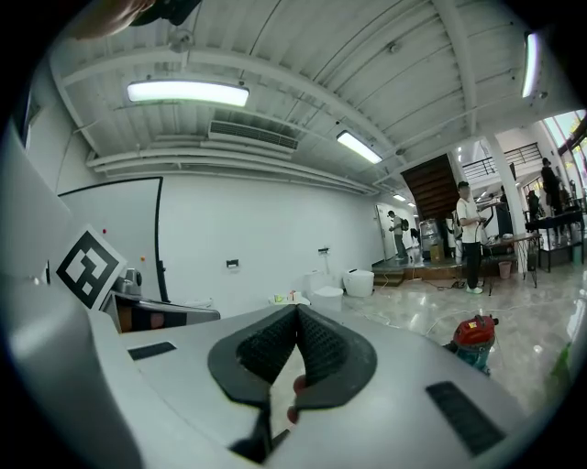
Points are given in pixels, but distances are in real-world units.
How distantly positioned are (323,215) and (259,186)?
58.79 inches

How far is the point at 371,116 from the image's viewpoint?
1.57 metres

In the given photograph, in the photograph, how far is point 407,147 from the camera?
2.17 meters

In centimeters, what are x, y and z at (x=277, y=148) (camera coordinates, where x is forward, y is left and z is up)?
(189.7, 28.6, 129.0)

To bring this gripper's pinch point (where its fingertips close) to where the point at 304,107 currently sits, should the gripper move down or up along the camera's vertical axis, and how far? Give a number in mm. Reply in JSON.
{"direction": "up", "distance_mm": 1708}

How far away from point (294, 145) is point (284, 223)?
131.0 centimetres

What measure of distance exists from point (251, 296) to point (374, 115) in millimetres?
3368

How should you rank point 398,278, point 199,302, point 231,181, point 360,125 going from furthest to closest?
point 398,278, point 231,181, point 360,125, point 199,302

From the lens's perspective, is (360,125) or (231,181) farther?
(231,181)

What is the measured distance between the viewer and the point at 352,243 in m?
3.42

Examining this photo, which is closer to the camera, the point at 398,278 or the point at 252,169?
the point at 252,169

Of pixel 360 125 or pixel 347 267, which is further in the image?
pixel 347 267

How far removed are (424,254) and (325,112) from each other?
4.17m

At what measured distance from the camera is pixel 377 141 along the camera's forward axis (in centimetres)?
211.4

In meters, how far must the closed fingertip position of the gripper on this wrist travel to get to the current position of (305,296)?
2.58

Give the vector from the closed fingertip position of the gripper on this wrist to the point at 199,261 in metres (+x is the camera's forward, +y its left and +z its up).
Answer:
(1.579, 1.343, -0.334)

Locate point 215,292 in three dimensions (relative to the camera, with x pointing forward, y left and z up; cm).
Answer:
(172.3, 115.7, -84.0)

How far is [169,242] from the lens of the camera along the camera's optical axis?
1.50 meters

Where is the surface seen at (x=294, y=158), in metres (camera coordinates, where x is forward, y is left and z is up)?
(2.500, 0.029, 1.480)

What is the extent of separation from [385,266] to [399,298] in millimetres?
1669

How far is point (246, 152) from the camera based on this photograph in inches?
70.60

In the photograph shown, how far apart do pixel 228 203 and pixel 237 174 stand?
1.700 feet

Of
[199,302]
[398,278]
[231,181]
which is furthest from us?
[398,278]

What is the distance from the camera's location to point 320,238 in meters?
2.87

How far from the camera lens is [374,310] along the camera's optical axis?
186.9 centimetres

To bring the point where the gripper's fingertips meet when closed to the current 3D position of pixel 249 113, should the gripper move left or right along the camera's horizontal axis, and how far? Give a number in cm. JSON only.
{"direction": "left", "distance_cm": 53.0}

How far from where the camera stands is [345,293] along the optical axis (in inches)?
114.41
